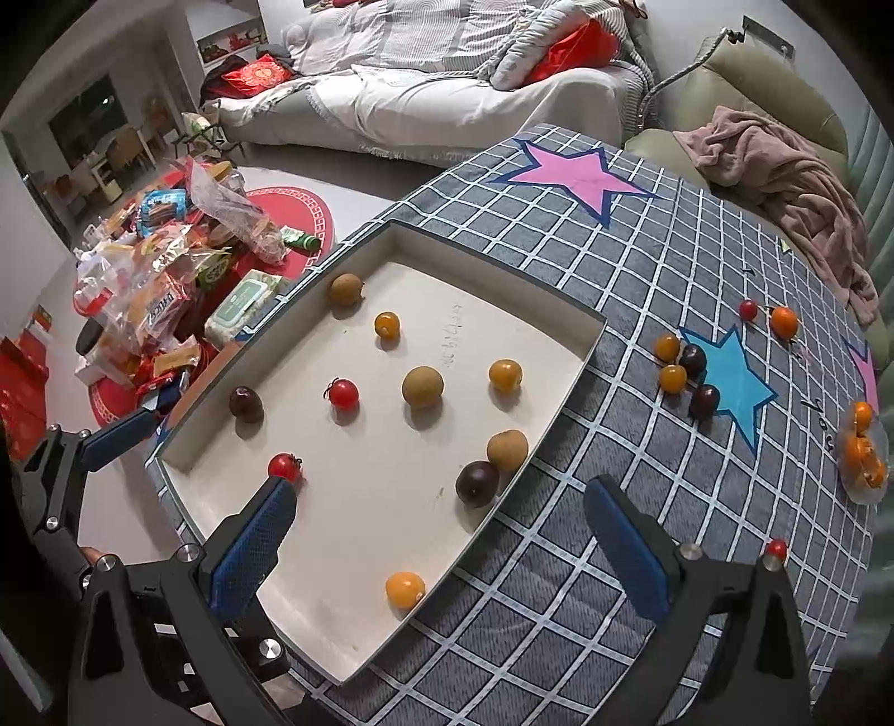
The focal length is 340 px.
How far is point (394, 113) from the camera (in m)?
0.95
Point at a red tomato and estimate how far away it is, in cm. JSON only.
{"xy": [284, 464], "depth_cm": 19.8}
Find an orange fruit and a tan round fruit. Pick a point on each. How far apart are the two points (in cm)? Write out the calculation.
Orange fruit: pixel (405, 588), depth ≈ 16.3 cm
Tan round fruit: pixel (423, 384), depth ≈ 21.5 cm
Gap across the image ≈ 11.1 cm
Depth gap = 21.5 - 16.3 = 5.2 cm
Total distance = √(gap across the image² + depth gap²) = √(11.1² + 5.2²) = 12.3 cm
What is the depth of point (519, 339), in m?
0.25
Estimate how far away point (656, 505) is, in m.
0.19
